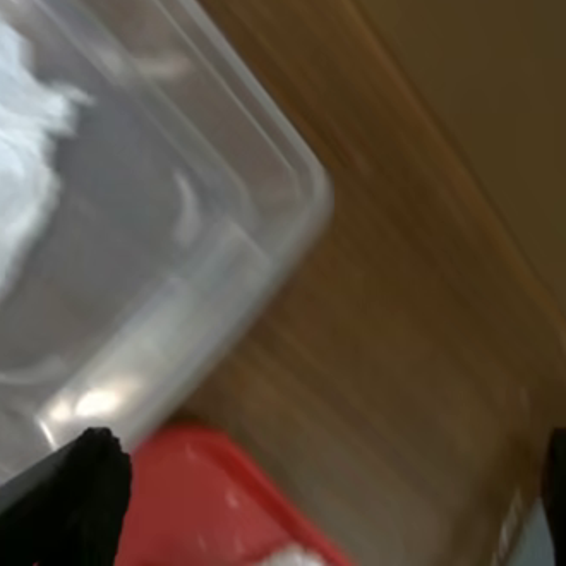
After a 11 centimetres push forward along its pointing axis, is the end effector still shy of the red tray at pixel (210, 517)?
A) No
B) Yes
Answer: B
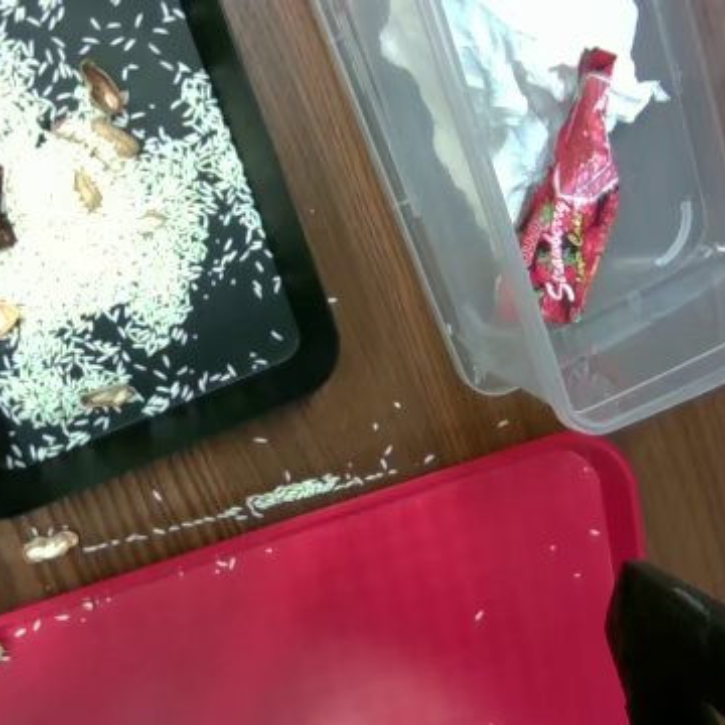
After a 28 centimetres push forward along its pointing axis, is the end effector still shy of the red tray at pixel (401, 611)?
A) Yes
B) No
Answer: B
